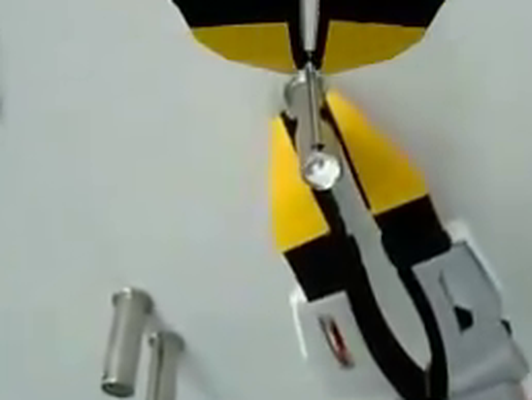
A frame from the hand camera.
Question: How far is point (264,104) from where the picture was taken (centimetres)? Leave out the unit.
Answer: 18.7

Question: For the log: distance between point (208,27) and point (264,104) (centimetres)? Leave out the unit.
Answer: 9.7

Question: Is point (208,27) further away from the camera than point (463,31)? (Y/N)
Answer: N.

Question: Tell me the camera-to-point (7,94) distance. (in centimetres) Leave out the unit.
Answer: 17.6

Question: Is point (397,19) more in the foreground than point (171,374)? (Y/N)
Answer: Y.

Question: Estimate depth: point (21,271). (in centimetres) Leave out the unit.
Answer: 24.5

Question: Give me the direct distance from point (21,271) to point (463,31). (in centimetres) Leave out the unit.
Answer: 27.4

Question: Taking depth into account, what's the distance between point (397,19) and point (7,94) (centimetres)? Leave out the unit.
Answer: 17.5

